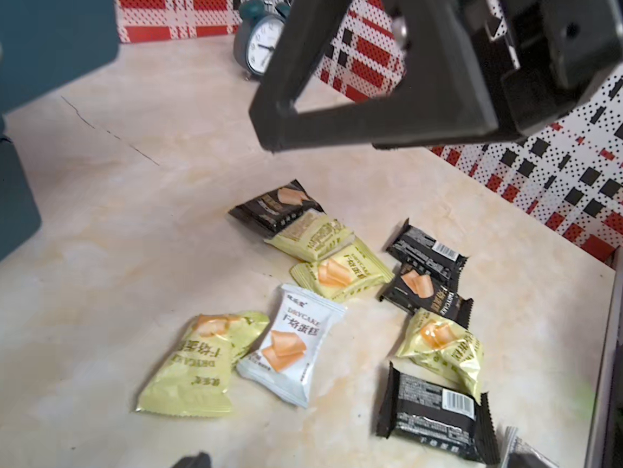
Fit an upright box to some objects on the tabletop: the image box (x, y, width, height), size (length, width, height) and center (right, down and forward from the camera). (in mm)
white snack packet: [236, 284, 110, 124], [76, 52, 21], [-13, 78, 272] mm

